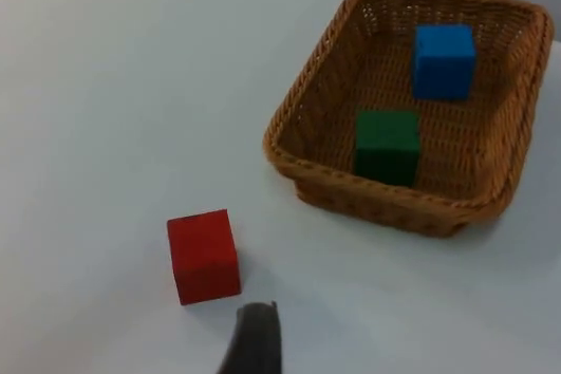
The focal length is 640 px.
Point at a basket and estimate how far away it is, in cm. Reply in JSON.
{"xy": [312, 128], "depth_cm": 59.1}
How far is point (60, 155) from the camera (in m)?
0.628
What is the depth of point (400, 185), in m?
0.539
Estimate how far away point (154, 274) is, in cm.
52.5
